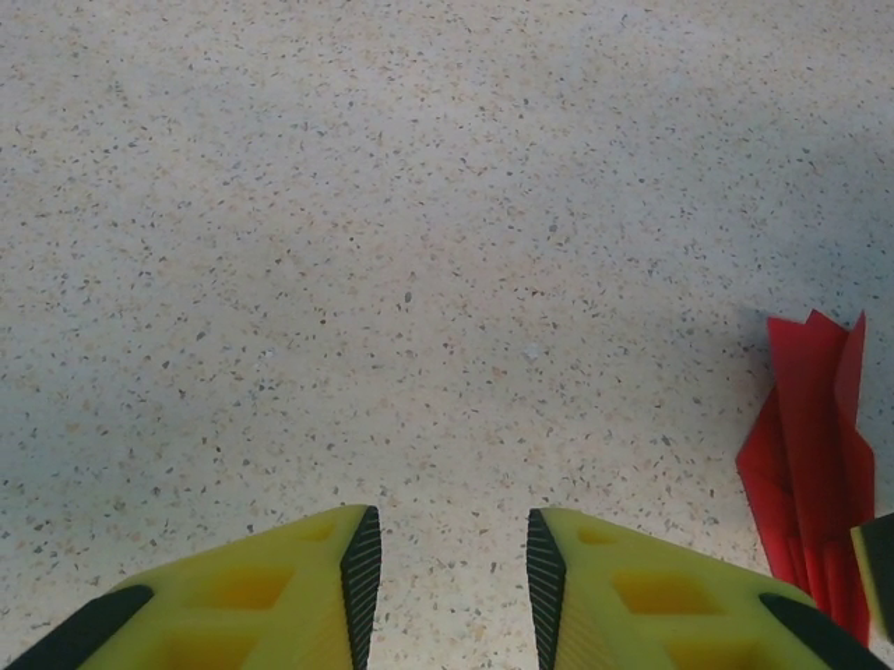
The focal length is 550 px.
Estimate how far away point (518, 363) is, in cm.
25.4
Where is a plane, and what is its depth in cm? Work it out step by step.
Pixel: (817, 468)
Edges: (741, 477), (873, 477)
Apparent span = 873 - 741 = 132 px
Actual span: about 5.7 cm
Distance = focal length * actual span / apparent span = 550 * 5.7 / 132 = 23.8 cm
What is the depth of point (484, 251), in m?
0.273
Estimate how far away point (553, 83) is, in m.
0.319
